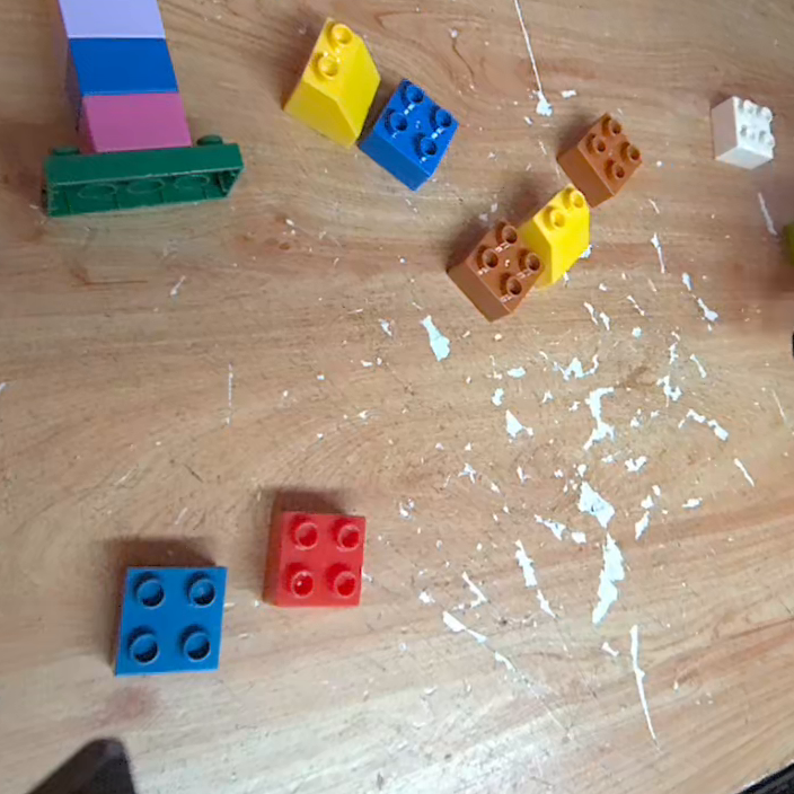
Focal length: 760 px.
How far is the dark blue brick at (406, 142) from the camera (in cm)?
33.4
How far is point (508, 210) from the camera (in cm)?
37.8
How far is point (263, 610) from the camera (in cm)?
28.5
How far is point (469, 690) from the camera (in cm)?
32.1
